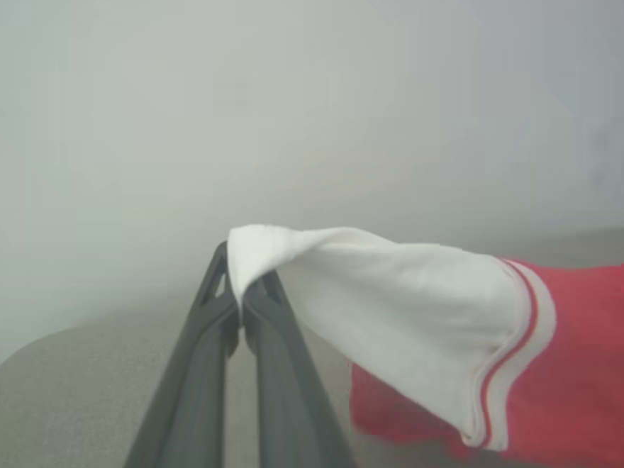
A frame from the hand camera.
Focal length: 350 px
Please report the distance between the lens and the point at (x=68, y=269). 59.6 centimetres, roughly.
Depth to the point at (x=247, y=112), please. Looks like 54.9 centimetres.
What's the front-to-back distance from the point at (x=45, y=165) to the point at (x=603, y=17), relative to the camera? That's about 12.4 centimetres.
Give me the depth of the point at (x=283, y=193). I'd say 62.9 centimetres.
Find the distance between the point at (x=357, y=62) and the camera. 55.8 centimetres.
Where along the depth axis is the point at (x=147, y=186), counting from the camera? The point at (x=147, y=186) sits about 56.2 centimetres away.
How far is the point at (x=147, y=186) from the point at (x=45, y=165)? That's roughly 16.9 centimetres.
